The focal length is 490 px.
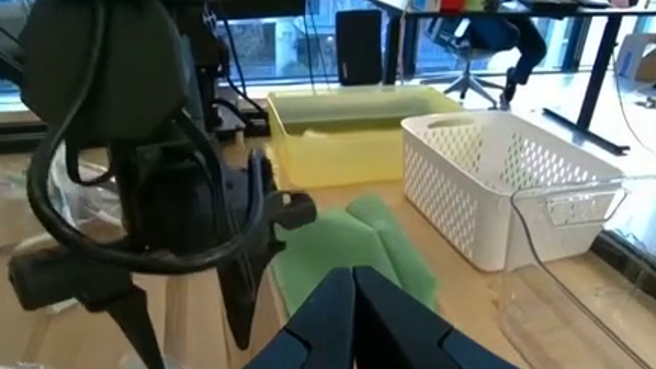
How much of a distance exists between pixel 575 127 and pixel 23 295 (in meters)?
3.523

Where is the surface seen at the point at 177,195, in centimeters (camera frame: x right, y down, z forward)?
(-7.7, 0.6, 25.0)

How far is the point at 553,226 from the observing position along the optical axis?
0.423 m

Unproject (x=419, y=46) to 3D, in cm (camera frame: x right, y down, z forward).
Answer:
(64.2, -97.2, 351.9)

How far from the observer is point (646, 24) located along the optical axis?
389.8cm

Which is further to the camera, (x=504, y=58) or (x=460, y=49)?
(x=504, y=58)

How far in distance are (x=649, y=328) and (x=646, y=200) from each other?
12.3cm

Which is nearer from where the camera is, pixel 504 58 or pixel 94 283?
pixel 94 283

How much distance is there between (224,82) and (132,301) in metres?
0.558

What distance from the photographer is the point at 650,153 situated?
291.3cm

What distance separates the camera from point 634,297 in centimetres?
42.2

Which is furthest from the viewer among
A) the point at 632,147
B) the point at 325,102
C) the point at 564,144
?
the point at 632,147

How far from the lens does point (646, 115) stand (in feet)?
11.443

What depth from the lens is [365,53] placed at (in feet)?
10.836

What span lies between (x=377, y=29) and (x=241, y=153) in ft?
9.207

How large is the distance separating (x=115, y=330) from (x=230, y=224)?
0.194 metres

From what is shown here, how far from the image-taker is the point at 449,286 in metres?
0.425

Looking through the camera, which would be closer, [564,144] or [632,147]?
[564,144]

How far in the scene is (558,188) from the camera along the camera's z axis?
396mm

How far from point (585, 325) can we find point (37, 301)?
0.381 meters

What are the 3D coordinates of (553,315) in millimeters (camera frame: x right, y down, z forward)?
(182, 106, 397)

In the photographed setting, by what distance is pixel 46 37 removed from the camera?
17.7 centimetres

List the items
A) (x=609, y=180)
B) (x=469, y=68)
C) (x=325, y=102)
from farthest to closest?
(x=469, y=68) → (x=325, y=102) → (x=609, y=180)
